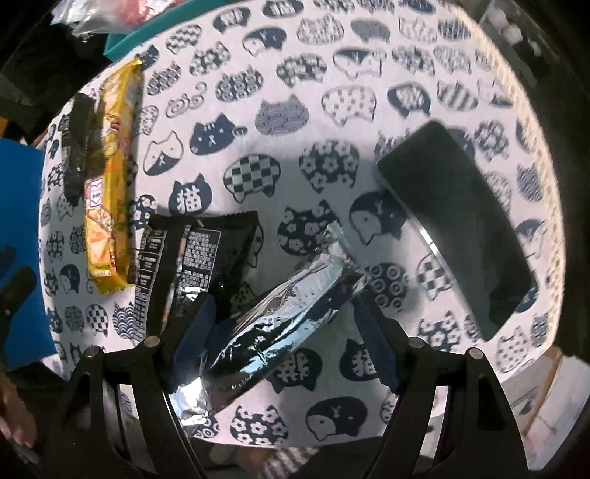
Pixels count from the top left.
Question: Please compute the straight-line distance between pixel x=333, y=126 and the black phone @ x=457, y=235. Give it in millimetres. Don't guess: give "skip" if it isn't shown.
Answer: 115

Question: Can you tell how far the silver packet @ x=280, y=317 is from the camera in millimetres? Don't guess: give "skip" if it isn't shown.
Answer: 105

